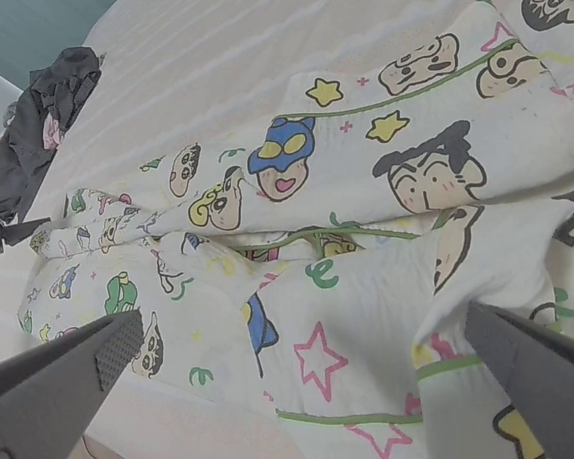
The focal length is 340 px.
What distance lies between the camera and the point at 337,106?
0.189 m

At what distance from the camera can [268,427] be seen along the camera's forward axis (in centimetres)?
17.2

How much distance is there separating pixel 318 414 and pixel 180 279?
13.3cm

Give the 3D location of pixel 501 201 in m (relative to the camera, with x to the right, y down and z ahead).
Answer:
(0.074, -0.007, 0.108)

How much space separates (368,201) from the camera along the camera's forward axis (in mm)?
138

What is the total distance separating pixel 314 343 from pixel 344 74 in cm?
15.7

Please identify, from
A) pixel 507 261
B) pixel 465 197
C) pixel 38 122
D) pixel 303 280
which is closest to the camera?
pixel 507 261

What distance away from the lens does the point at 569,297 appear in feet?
0.281

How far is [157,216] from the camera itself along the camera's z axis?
235mm

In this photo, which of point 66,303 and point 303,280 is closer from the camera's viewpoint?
point 303,280

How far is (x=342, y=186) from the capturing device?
14.7 centimetres

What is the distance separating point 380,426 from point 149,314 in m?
0.178

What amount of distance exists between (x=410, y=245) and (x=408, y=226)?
0.071 ft

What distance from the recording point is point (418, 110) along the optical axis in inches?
6.17

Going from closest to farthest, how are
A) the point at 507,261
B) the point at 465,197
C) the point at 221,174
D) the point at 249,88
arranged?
the point at 507,261, the point at 465,197, the point at 221,174, the point at 249,88

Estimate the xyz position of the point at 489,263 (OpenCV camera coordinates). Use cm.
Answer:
(6.0, 1.2, 9.5)

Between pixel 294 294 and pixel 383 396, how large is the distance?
53 millimetres

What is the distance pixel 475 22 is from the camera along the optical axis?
0.144 meters

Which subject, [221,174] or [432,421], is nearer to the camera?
[432,421]

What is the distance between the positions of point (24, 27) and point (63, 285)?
230.4 cm

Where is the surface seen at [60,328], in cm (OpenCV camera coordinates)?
(-21.3, 10.3, 29.9)

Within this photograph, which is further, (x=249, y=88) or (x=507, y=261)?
(x=249, y=88)

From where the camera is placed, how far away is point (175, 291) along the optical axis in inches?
8.82
